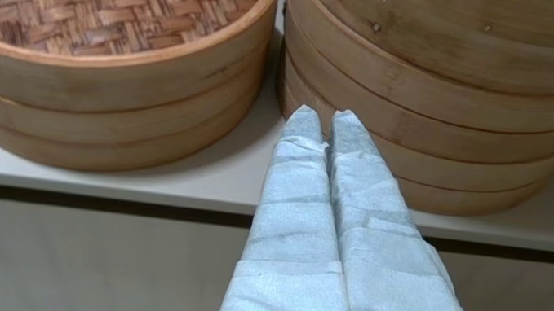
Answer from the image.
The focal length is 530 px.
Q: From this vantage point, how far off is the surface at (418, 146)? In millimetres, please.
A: 360 millimetres
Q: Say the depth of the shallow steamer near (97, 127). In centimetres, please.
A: 36.1 centimetres
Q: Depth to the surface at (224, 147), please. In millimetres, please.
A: 423 millimetres
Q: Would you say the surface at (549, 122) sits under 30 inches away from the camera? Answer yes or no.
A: Yes
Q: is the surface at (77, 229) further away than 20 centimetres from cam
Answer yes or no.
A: Yes
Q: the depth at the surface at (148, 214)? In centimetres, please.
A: 41.2 centimetres
